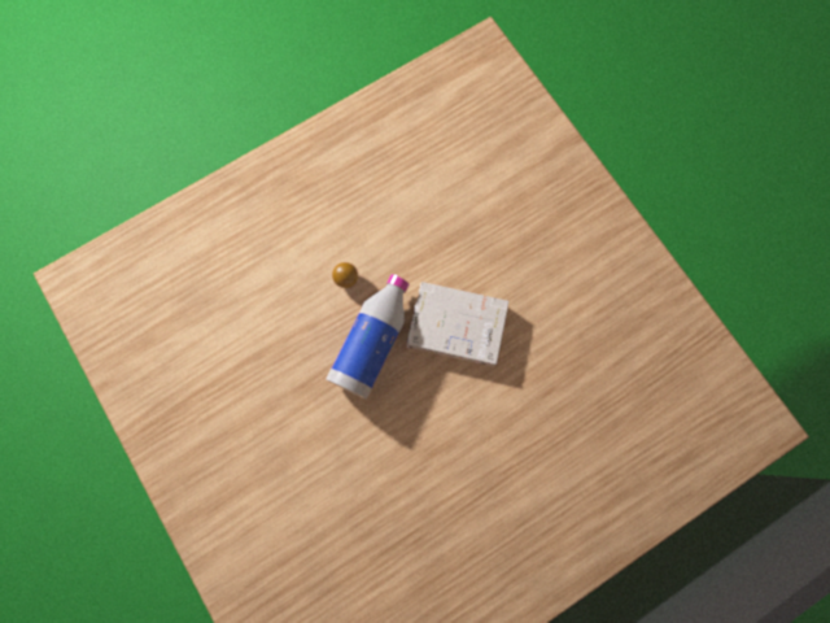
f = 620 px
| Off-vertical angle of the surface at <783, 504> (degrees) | 0 |
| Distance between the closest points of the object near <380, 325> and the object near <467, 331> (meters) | 0.011 |
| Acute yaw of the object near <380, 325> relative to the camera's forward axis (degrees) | 25 |
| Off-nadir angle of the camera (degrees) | 13 |
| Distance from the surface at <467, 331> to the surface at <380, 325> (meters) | 0.122 |
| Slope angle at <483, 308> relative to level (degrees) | 0 |
